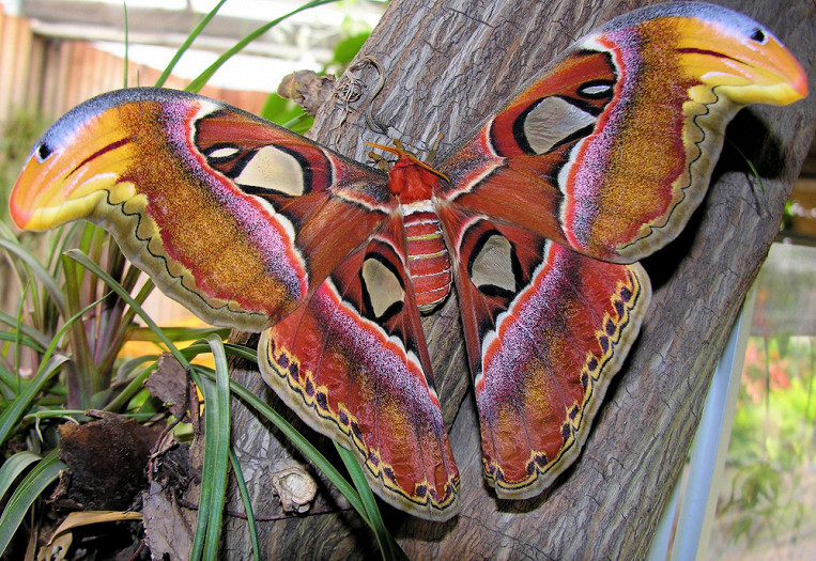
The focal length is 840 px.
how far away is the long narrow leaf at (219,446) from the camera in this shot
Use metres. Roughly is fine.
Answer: ~0.24m
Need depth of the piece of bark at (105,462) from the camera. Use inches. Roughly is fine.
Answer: ~11in
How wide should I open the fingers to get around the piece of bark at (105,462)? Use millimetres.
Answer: ~33mm
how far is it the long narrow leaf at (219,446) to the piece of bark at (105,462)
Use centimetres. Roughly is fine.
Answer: ~6cm
